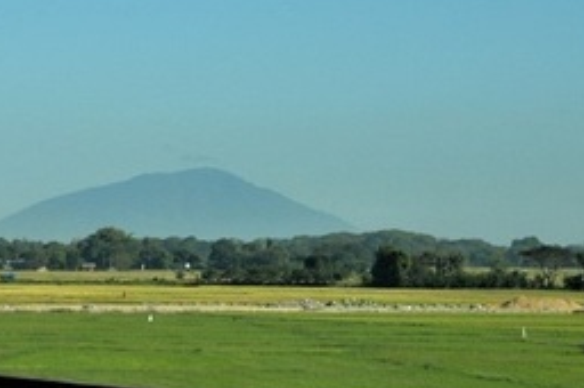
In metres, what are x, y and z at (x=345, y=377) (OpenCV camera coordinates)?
(1.43, 4.92, 56.76)

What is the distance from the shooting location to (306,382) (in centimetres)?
5417

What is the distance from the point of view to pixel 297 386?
51960 mm

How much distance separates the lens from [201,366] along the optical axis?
61569 mm

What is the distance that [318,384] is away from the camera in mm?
53274

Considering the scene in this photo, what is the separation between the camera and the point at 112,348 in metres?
72.4

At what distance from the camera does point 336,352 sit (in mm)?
73399

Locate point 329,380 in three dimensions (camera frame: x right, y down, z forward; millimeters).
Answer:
(979, 4867, 55485)

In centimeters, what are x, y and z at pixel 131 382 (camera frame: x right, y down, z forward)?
(-396, 464, 5194)

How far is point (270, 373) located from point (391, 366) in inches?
243

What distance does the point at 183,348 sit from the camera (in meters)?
74.0

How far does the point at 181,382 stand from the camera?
5301cm

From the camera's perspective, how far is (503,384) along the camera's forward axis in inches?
2148
